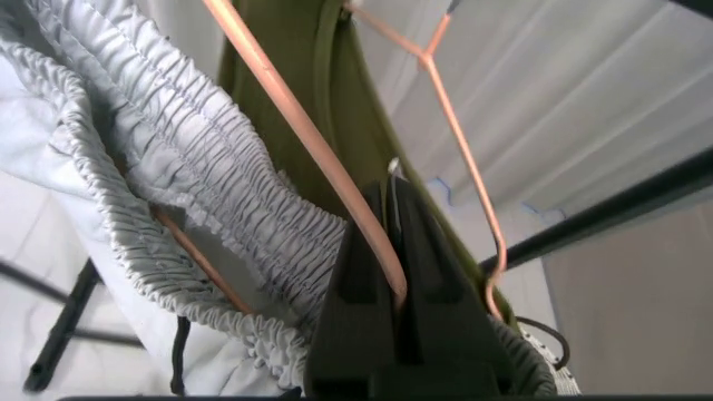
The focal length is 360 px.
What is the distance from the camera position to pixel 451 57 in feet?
2.961

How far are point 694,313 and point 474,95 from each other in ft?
2.780

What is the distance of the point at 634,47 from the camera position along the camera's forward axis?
78.2 cm

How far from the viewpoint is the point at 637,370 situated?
1059mm

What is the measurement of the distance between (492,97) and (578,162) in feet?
1.371

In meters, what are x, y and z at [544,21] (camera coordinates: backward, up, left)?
(-0.772, 0.386, -0.412)

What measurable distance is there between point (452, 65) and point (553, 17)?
0.241 metres

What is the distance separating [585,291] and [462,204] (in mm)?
521

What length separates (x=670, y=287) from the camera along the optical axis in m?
1.030

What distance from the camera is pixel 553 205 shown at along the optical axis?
4.855 ft

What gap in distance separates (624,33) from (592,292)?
0.867 metres

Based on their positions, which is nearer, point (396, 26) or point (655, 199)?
point (655, 199)

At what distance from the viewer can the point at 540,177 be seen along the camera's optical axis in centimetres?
126.5

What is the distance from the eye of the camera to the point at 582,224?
11.86 inches

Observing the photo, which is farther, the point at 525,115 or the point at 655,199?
the point at 525,115

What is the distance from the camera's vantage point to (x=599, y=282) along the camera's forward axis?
121.5cm

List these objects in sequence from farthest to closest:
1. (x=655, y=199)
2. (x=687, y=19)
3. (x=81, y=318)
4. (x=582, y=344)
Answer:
(x=582, y=344)
(x=81, y=318)
(x=687, y=19)
(x=655, y=199)

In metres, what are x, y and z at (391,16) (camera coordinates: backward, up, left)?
(-0.811, 0.416, -0.085)

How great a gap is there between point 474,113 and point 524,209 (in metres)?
0.662

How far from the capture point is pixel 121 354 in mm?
916

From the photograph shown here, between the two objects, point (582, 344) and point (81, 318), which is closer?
point (81, 318)

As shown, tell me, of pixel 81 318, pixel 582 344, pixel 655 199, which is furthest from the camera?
pixel 582 344

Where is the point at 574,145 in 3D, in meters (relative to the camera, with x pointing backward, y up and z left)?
(-1.090, 0.167, -0.672)
